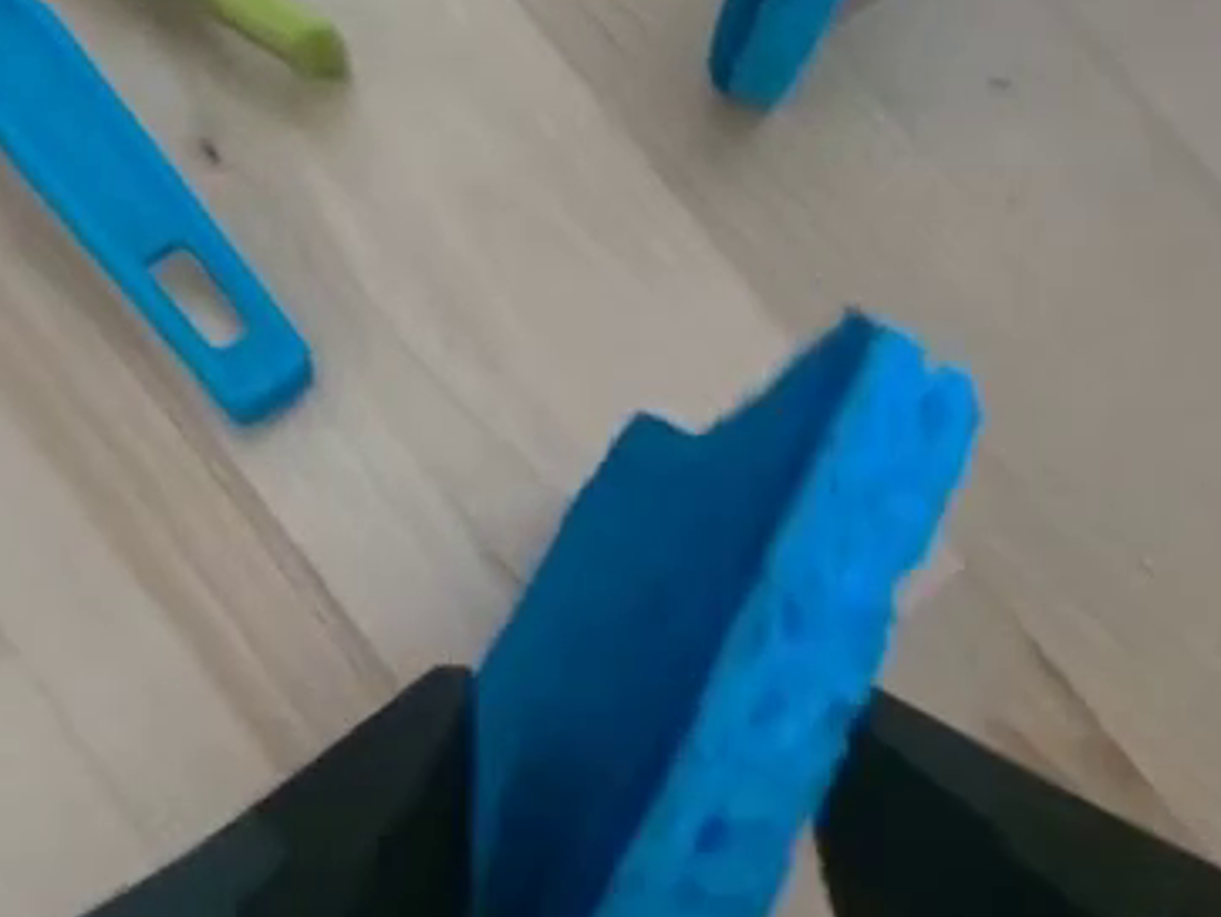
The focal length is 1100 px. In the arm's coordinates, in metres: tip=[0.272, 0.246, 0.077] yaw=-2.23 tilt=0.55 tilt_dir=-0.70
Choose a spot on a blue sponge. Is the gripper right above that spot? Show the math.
Blue sponge: at (767, 18)
Going straight down, the gripper lands at: (662, 715)
Error right in the image ~ 0.025 m
Error up in the image ~ 0.114 m
Image right, in the arm's axes = (cos(yaw), sin(yaw)) = (cos(-2.23), sin(-2.23)) = (-0.612, -0.790)
Image up, in the arm's axes = (-sin(yaw), cos(yaw)) = (0.790, -0.612)
Move = error right * image right + error up * image up = 0.025 * (-0.612, -0.790) + 0.114 * (0.790, -0.612) = (0.075, -0.090) m
Goal = tip + move = (0.272, 0.246) + (0.075, -0.090) = (0.347, 0.156) m
Distance to move = sqrt(0.075**2 + (-0.090)**2) = 0.117 m
Lined up (within 0.02 m)? 0.117 >= 0.02, so no
